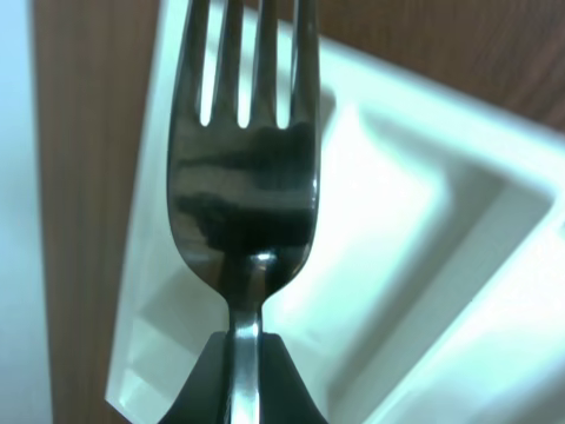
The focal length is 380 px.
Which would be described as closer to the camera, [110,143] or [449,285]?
[449,285]

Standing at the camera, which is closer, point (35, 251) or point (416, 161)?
point (416, 161)

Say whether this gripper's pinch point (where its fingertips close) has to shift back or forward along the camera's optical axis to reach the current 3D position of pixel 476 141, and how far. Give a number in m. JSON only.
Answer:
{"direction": "forward", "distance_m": 0.080}

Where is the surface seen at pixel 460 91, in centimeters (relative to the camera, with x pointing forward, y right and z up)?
(21.5, 9.5, 6.5)

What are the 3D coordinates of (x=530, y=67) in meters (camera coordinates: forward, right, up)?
(0.199, 0.121, 0.071)

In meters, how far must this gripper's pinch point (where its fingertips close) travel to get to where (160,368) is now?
0.34

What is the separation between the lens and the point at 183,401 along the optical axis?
60 millimetres

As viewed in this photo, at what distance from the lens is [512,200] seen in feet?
0.72

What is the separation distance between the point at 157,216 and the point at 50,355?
1.518 feet

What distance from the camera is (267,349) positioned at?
0.08 meters

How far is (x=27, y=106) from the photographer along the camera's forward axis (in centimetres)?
35.6

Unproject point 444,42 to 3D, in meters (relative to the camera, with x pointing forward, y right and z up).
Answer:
(0.210, 0.085, 0.089)

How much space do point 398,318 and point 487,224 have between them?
90mm

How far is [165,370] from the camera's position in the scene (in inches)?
15.35

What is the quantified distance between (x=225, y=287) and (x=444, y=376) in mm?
247

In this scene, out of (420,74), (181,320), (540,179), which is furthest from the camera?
(181,320)

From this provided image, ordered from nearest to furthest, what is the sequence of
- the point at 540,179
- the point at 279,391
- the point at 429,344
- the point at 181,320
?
the point at 279,391 < the point at 540,179 < the point at 429,344 < the point at 181,320

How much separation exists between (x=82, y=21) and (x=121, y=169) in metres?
0.13

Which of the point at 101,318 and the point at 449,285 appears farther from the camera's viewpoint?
the point at 101,318

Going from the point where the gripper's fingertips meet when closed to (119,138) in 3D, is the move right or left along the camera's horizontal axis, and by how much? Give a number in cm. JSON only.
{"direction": "left", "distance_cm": 14.1}

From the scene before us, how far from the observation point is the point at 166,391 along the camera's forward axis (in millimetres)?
390

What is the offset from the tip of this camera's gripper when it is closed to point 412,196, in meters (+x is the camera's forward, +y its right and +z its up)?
(0.148, 0.089, 0.044)

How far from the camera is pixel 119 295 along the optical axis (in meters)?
0.43

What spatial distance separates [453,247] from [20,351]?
0.58 m

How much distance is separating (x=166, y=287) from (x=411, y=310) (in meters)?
0.21

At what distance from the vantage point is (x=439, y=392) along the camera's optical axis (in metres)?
0.28

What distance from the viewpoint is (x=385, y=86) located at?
0.19 metres
